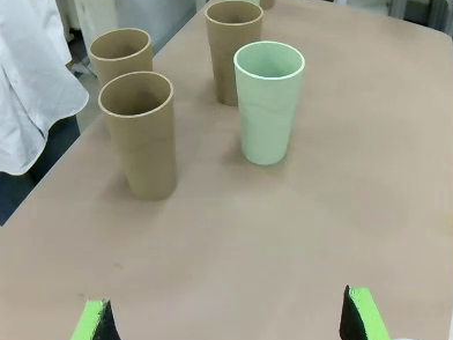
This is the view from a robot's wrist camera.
depth of the mint cup located at (270,105)
Options: 511 mm | 737 mm
511 mm
depth of the grey-brown cup located at (134,102)
Options: 370 mm | 523 mm
523 mm
Looking at the mint cup located at (270,105), how wide is it?
Options: 14 mm | 78 mm | 44 mm | 25 mm
78 mm
